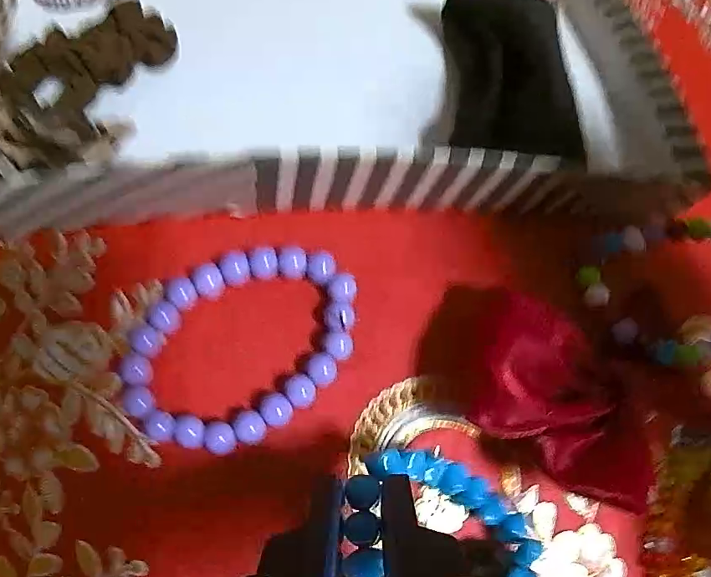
> At which pixel can you see the red tablecloth, and how far away, in cm?
(279, 466), 14.3 centimeters
> Checking: how far is the spot at pixel (462, 351) from my camera right now? Tell me briefly.
It's about 16.7 centimeters away.
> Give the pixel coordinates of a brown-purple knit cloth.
No brown-purple knit cloth in view, so I can't say.
> Determine whether the spot at pixel (582, 43) or the striped tray at pixel (364, 178) is closer to the camera. Tell me briefly.
The striped tray at pixel (364, 178) is the nearer one.
